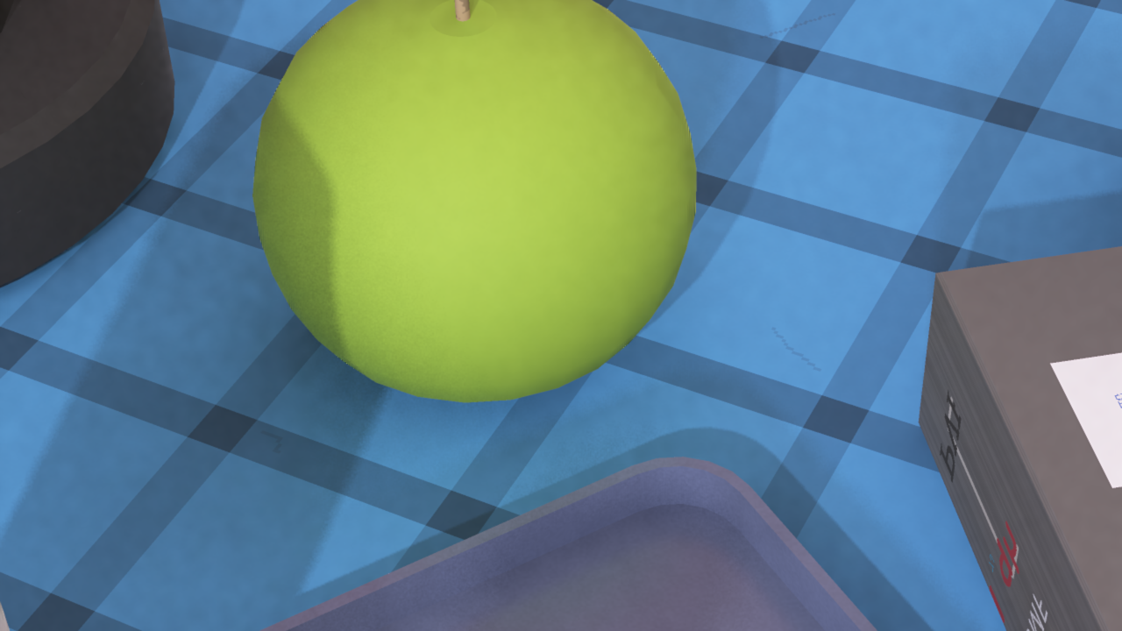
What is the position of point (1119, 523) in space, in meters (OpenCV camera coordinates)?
(0.086, 0.032, 0.330)

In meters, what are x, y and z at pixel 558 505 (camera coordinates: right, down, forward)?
(0.000, 0.033, 0.371)

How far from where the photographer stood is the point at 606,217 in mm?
365

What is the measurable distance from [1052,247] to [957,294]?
75mm

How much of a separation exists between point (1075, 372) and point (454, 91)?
0.11m

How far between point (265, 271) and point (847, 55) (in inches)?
5.67

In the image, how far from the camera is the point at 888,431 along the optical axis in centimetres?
40.0

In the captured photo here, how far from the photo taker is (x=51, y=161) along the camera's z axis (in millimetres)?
425

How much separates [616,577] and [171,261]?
0.13m

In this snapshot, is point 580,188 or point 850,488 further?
point 850,488

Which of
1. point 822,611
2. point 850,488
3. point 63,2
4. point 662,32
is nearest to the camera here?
point 822,611

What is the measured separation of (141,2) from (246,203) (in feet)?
0.16

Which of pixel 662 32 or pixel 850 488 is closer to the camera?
pixel 850 488

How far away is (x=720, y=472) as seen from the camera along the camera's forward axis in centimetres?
37.6

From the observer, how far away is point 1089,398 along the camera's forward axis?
13.77 inches

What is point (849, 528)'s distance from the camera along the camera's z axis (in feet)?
1.25

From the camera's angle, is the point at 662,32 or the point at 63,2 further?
the point at 662,32

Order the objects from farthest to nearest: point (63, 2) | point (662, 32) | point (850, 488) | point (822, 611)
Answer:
point (662, 32), point (63, 2), point (850, 488), point (822, 611)

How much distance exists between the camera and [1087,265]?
0.37 meters

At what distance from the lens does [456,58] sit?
0.36 meters

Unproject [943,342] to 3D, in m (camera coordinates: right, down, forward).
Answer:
(0.067, 0.005, 0.376)

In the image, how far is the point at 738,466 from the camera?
394mm

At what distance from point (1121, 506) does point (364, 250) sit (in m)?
0.13
